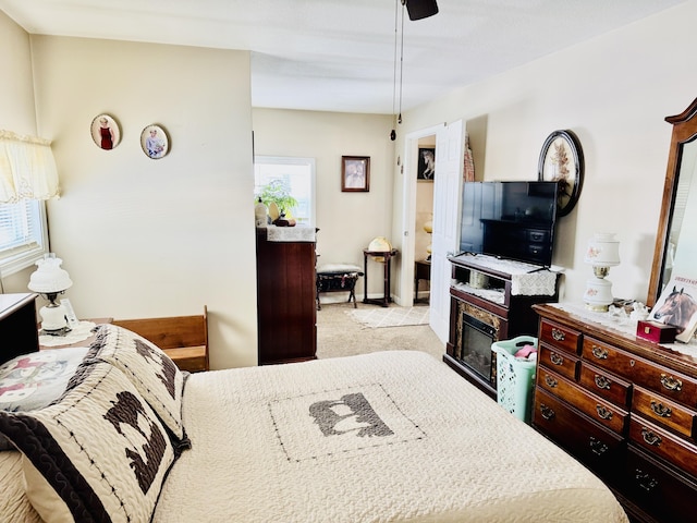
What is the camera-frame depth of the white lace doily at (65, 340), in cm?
240.8
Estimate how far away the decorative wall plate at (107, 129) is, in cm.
303.9
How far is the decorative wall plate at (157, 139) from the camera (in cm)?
311.9
